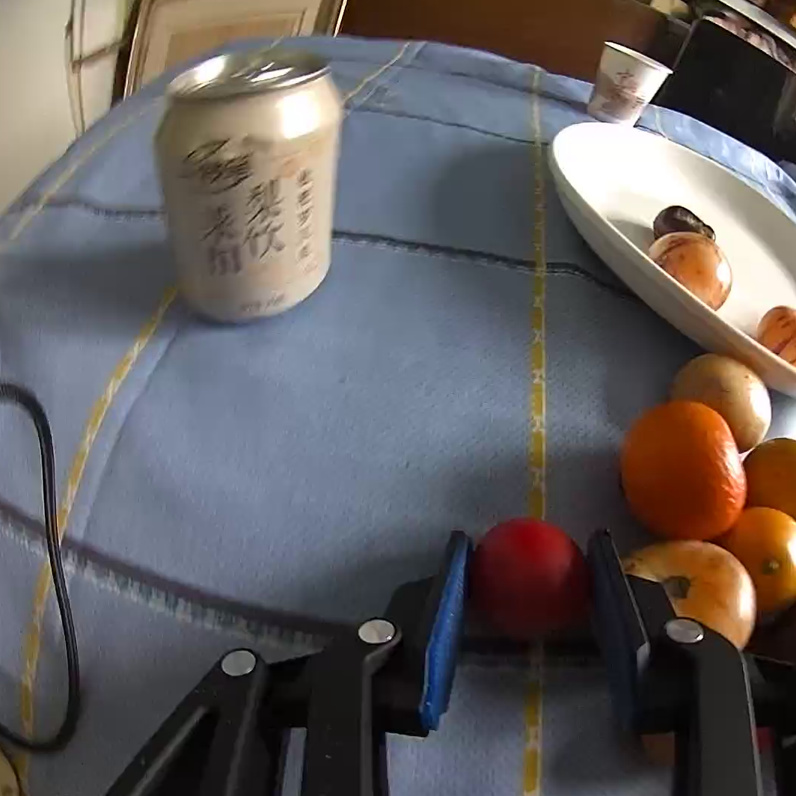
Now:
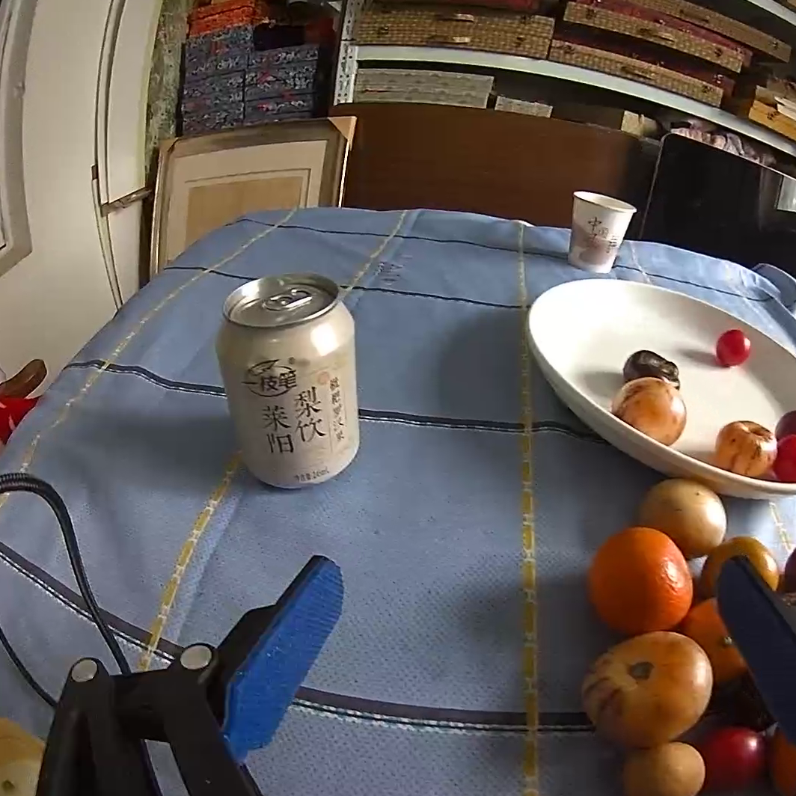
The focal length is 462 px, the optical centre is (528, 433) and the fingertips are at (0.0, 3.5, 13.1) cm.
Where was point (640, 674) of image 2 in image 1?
[674, 591]
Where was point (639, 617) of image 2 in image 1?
[687, 512]
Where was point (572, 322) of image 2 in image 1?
[600, 161]
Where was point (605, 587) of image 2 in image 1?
[647, 469]
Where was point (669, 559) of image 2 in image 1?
[726, 445]
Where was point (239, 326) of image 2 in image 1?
[185, 102]
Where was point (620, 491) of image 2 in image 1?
[649, 360]
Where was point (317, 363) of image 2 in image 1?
[282, 148]
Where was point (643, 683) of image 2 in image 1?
[679, 603]
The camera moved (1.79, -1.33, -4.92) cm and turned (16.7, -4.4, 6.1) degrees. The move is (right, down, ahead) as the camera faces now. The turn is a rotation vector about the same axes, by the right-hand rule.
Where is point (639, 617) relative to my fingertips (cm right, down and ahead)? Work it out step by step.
In image 1: (687, 512)
Lens distortion: noticeable, but triangulation still works here
With the camera's turn undone = (687, 512) rotated by (-16.7, 4.4, -6.1) degrees = (762, 645)
Disparity in x = 762 - 639 = 123 px
Pixels from centre = 762 - 528 = 234 px
Depth = (focal length × move right - pixels from centre × move ahead) / disparity = (462 × 1.79 - 234 × (-4.92)) / 123 = (826.98 - (-1151.28)) / 123 = 1978.26 / 123 = 16.1 cm
Right of the camera ≈ 4.2 cm
Down from the camera ≈ 7.0 cm
Offset = (right, down, depth) - fingertips = (4.2, 7.0, 16.1) - (0.0, 3.5, 13.1) = (4.2, 3.5, 3.0) cm
Between the fingers? no
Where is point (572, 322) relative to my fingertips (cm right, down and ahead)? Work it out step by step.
In image 1: (600, 161)
Lens distortion: noticeable, but triangulation still works here
With the camera's turn undone = (600, 161) rotated by (-16.7, 4.4, -6.1) degrees = (607, 310)
Disparity in x = 607 - 572 = 35 px
Pixels from centre = 607 - 528 = 79 px
Depth = (focal length × move right - pixels from centre × move ahead) / disparity = (462 × 1.79 - 79 × (-4.92)) / 35 = (826.98 - (-388.68)) / 35 = 1215.66 / 35 = 34.7 cm
Right of the camera ≈ 3.4 cm
Down from the camera ≈ -8.6 cm
Offset = (right, down, depth) - fingertips = (3.4, -8.6, 34.7) - (0.0, 3.5, 13.1) = (3.4, -12.1, 21.6) cm
Between the fingers? no
